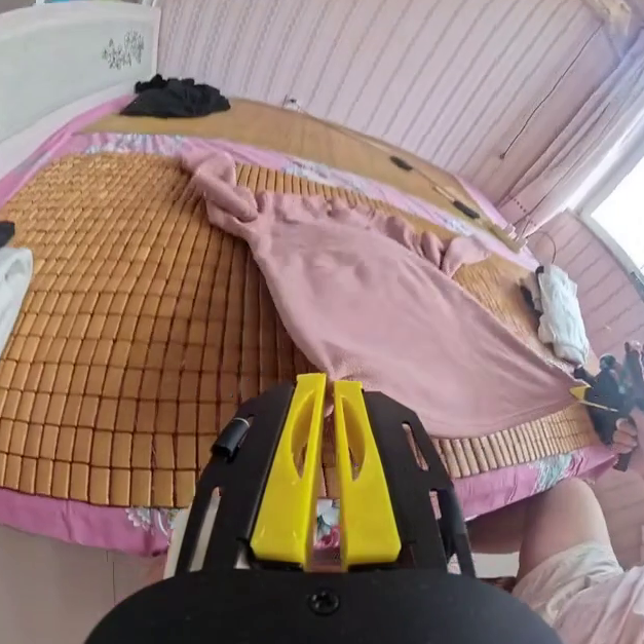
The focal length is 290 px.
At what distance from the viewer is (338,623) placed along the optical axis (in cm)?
3.3

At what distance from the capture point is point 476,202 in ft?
5.468

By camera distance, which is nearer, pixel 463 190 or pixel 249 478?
pixel 249 478

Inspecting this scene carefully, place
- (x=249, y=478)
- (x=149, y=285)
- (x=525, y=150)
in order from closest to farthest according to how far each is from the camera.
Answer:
(x=249, y=478), (x=149, y=285), (x=525, y=150)

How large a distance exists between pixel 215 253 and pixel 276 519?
0.511m

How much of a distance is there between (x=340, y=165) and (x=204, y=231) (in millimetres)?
768

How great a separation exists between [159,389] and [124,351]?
0.249 feet

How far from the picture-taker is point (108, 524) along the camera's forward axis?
21.3 cm

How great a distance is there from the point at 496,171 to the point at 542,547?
8.099 ft

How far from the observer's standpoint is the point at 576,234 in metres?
1.601

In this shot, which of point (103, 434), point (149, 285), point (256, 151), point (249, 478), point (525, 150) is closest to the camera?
point (249, 478)

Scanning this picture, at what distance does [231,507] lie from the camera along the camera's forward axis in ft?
0.201

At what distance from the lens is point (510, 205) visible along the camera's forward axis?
6.571 feet

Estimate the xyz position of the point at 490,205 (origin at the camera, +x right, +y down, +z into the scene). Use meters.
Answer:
(1.195, -0.890, 1.842)

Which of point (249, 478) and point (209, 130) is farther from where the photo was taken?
point (209, 130)

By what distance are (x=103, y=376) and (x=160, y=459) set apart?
0.132 meters

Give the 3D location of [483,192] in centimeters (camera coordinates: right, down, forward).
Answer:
(129.0, -111.5, 208.0)

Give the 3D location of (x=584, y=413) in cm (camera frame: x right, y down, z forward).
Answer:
(87.3, 26.1, 68.3)

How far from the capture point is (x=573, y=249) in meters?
1.624

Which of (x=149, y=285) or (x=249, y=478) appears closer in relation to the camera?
(x=249, y=478)

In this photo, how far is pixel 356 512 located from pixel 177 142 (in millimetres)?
1110

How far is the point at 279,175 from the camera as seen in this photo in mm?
831

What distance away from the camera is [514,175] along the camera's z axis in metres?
1.898
